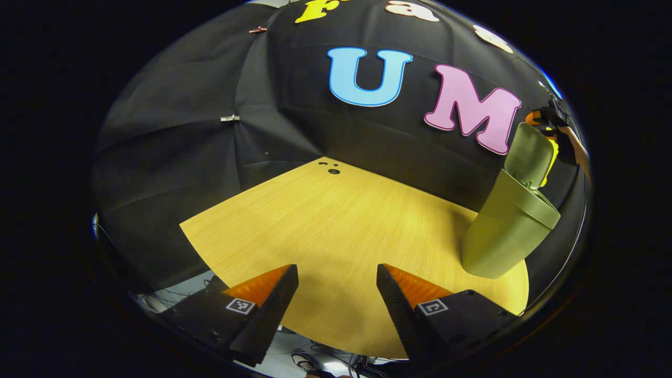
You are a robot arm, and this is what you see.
At what distance from the camera does pixel column 376, row 305 appear? Reply in plain English.
The z-distance from the camera to pixel column 376, row 305 is 0.241 m.

At what distance from the camera does pixel column 249, row 168 appear? Reply in plain English.
The z-distance from the camera to pixel column 249, row 168 is 0.799 m.

At what distance from the camera does pixel column 402, row 260 appear? Reply in plain English.
The z-distance from the camera to pixel column 402, row 260 is 0.353 m.

At what distance from the camera does pixel column 205, row 212 appear? Reply in plain English.
The z-distance from the camera to pixel column 205, row 212 is 0.372 m.

At what distance from the camera does pixel column 241, row 205 appear? Reply in plain English.
The z-distance from the camera to pixel column 241, row 205 is 0.441 m.

At what distance from the camera does pixel column 464, row 275 appear? Reply in plain English.
The z-distance from the camera to pixel column 464, row 275 is 0.300 m.

At what distance from the camera does pixel column 353, row 224 appear? Reply in plain English.
The photo places pixel column 353, row 224 at a depth of 0.452 m.

